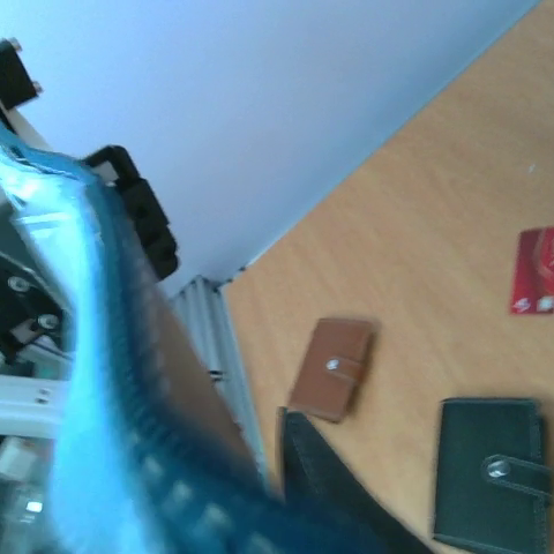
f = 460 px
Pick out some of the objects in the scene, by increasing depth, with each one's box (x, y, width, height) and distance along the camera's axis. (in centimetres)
1. black leather wallet: [433, 398, 119, 156]; 30.9 cm
2. brown leather wallet: [289, 319, 88, 103]; 46.2 cm

